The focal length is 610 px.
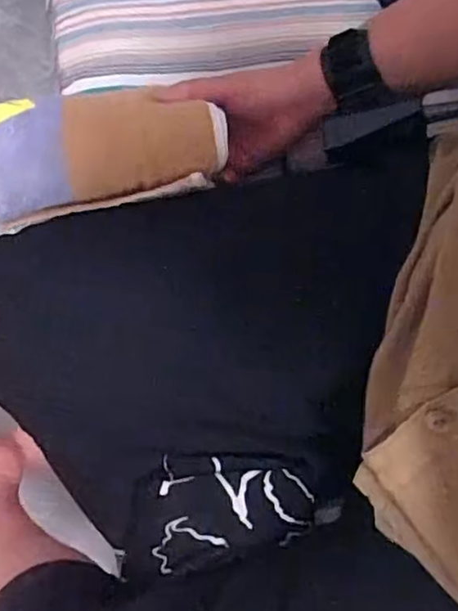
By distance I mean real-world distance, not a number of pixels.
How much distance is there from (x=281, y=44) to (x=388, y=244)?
0.663ft

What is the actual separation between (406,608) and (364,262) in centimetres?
22.9

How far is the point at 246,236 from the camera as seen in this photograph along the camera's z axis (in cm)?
46.8

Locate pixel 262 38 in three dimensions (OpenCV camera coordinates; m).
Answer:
(0.027, -0.234, 0.513)

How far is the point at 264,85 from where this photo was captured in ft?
1.47

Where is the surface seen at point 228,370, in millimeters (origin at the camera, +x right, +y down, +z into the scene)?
(-3, 47, 475)

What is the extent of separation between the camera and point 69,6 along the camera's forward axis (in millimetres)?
505

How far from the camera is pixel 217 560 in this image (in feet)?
1.38

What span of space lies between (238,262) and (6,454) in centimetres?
37.9

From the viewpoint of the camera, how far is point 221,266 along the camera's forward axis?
473 millimetres

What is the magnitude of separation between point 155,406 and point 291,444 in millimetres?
106

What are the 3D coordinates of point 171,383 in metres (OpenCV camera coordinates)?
(-0.046, 0.057, 0.470)

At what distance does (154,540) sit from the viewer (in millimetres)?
437

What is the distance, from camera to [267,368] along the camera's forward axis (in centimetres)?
47.7

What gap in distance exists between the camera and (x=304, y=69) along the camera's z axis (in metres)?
0.44

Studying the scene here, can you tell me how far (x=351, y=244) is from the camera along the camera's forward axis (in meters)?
0.47
